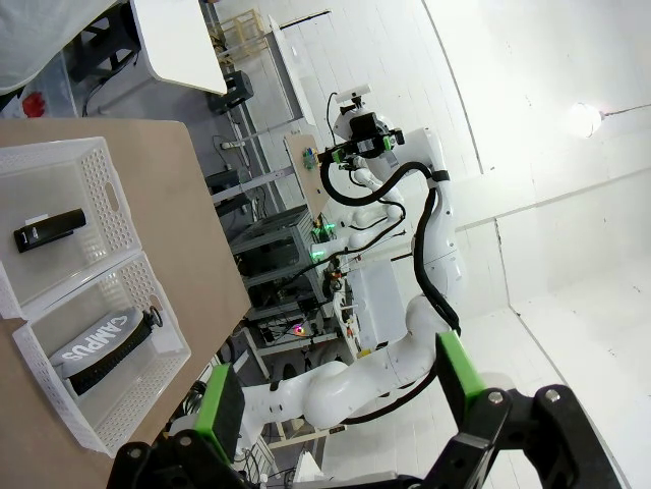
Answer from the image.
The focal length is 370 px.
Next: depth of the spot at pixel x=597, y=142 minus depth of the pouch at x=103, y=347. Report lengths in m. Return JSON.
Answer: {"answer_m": 2.92}
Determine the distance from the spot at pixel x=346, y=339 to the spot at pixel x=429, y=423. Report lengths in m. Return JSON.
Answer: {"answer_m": 1.48}
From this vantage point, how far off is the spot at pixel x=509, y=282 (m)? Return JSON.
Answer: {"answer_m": 4.17}
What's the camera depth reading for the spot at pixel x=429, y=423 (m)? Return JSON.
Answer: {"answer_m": 3.25}
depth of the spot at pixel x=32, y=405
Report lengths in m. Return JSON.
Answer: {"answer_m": 0.34}
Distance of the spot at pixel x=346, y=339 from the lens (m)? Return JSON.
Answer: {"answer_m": 2.63}
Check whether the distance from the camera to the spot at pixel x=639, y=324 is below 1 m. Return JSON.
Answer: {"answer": false}
